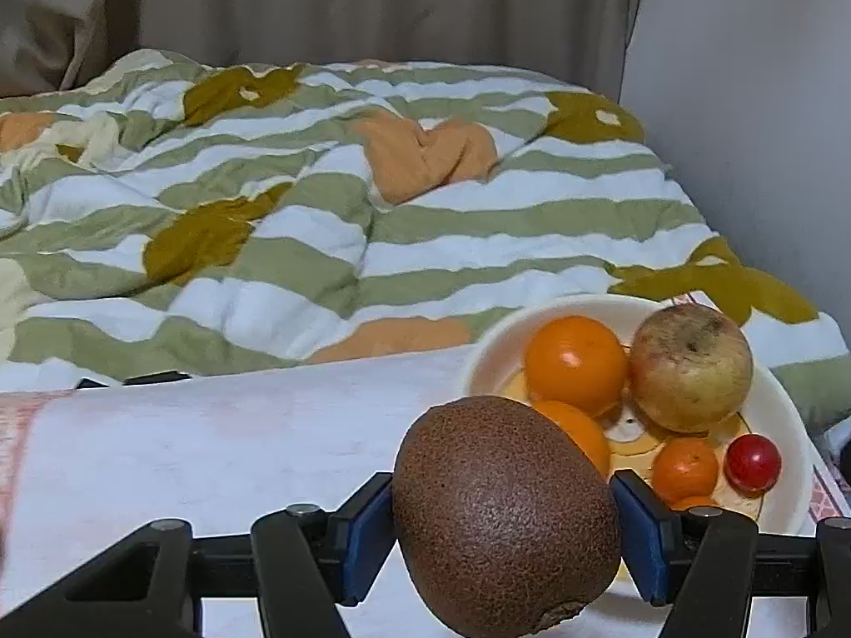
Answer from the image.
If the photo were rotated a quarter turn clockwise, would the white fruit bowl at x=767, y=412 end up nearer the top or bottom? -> bottom
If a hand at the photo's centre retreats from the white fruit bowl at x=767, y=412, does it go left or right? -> left
